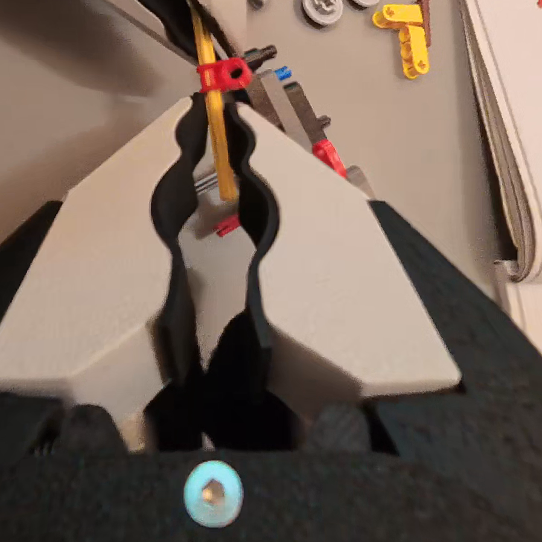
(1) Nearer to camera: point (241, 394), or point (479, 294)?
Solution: point (479, 294)
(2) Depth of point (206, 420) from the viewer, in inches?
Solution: 6.8
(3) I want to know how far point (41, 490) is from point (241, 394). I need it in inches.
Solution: 4.9
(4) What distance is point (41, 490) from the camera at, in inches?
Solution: 2.1
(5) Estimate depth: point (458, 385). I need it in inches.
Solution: 2.8
